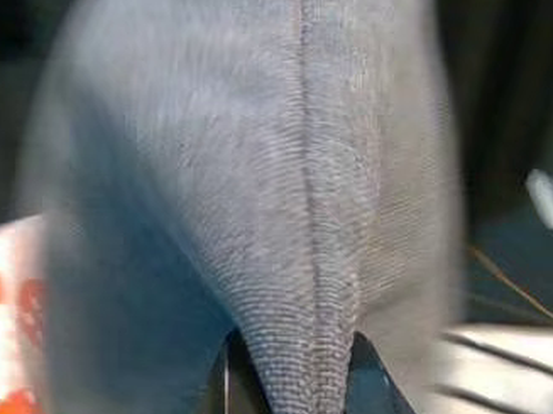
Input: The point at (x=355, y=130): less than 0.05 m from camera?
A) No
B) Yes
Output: A)
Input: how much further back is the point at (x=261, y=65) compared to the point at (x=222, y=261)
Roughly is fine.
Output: 0.03 m.
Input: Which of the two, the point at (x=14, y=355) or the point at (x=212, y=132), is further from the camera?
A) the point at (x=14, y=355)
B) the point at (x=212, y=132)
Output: A)
